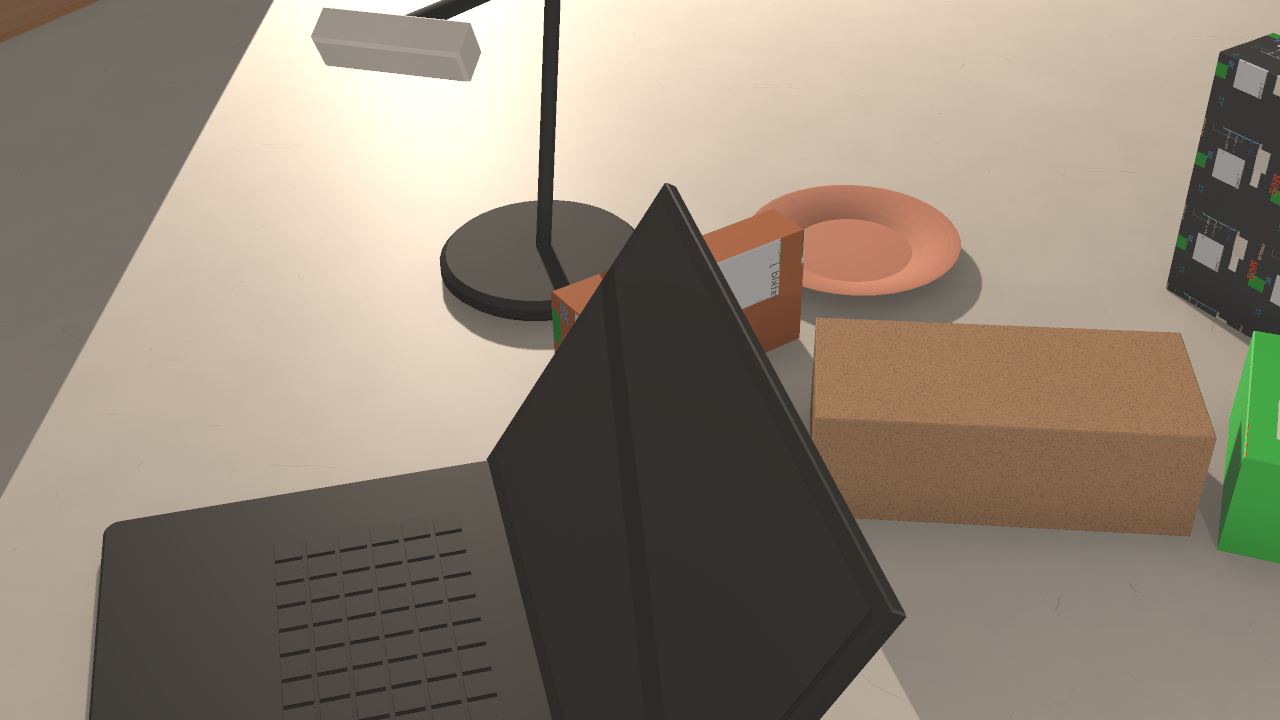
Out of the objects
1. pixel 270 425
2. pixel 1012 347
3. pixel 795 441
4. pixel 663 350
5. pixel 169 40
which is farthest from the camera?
pixel 169 40

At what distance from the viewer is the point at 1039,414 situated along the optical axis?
867mm

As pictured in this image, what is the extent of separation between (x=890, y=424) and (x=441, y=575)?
27.6 cm

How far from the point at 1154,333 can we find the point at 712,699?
43.4 centimetres

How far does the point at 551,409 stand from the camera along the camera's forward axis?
889mm

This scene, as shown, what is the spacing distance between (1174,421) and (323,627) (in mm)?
502

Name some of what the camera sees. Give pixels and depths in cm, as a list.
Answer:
- box [1011,425]: 85.9 cm

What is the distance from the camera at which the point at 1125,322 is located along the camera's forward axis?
3.537 feet

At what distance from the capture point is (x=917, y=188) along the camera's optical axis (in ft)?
4.079

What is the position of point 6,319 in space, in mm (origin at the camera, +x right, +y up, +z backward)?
(-474, 30, -1107)

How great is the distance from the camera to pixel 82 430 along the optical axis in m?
0.996

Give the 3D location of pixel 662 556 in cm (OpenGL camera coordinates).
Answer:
(1.1, -9.7, -73.1)

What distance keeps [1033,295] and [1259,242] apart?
0.162m

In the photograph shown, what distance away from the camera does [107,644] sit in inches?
32.30

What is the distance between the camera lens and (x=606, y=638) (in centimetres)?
75.1

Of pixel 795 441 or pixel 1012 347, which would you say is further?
pixel 1012 347

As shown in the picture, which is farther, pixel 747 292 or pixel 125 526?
pixel 747 292

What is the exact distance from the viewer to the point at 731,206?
1.224 metres
